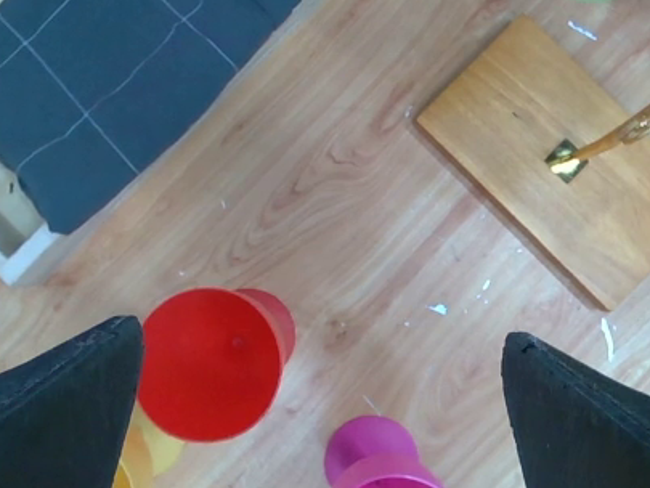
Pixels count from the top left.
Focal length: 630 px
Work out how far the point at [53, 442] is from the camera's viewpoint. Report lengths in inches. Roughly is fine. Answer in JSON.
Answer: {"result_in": 4}
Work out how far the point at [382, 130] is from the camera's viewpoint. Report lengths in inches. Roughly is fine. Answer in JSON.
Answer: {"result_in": 20}
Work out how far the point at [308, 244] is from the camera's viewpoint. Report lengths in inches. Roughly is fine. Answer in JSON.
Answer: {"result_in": 20}
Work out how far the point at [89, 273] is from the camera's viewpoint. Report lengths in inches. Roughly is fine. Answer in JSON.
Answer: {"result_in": 20}
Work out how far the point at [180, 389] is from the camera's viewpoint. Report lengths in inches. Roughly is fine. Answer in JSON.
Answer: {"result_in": 14}
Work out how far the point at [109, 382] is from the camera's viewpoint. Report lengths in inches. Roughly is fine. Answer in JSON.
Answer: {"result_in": 5}
